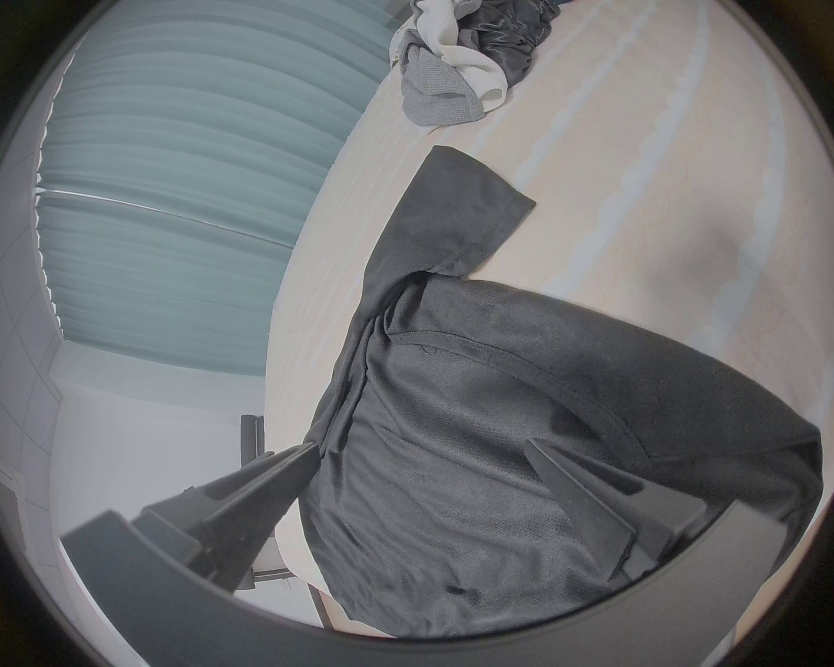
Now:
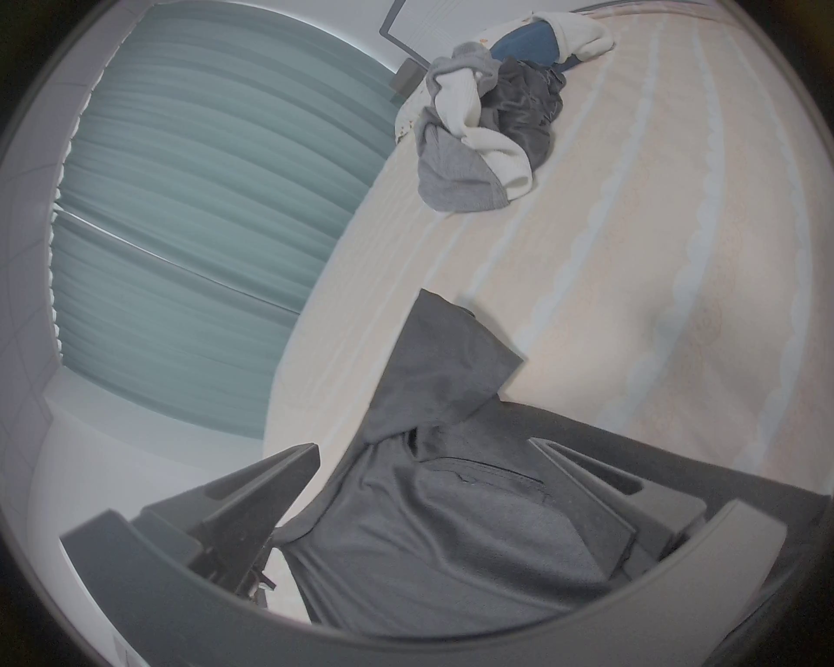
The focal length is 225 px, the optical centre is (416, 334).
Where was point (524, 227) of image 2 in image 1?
[494, 134]
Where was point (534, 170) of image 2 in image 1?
[512, 85]
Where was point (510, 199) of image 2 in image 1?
[486, 112]
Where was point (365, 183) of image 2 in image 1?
[358, 109]
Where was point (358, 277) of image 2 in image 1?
[348, 199]
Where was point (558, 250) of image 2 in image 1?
[520, 150]
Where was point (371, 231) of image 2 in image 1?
[361, 155]
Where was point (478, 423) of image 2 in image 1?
[435, 300]
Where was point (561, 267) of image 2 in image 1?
[521, 164]
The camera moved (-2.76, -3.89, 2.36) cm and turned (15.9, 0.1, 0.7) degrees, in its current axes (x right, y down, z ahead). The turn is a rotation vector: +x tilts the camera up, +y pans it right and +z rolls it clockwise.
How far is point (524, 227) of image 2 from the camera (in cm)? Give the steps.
Match in image 1: (494, 134)
Lens distortion: too large to triangulate
Depth by eye ≈ 18.0 cm
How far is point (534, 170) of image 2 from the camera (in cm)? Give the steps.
Match in image 1: (512, 85)
Lens distortion: too large to triangulate
Depth by eye ≈ 18.7 cm
